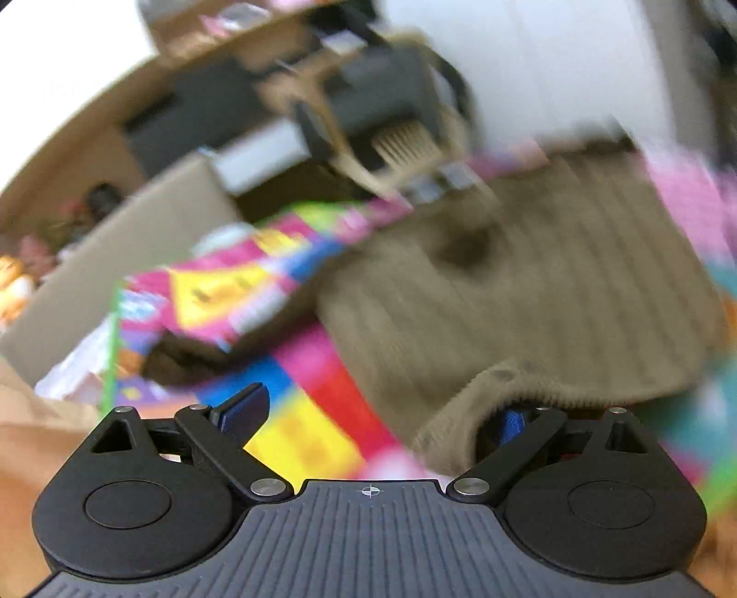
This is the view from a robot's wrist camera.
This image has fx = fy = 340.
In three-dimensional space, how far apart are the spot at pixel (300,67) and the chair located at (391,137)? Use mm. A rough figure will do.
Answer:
973
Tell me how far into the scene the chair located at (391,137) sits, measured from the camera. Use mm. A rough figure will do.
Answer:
1044
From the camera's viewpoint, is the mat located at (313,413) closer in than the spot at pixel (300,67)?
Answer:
yes
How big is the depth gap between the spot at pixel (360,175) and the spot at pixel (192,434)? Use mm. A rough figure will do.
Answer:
962
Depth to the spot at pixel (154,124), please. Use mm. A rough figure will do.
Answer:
1277
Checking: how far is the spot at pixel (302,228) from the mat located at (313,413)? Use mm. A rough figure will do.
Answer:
701
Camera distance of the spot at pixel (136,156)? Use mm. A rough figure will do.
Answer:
1284
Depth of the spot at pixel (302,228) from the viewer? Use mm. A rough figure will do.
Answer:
876
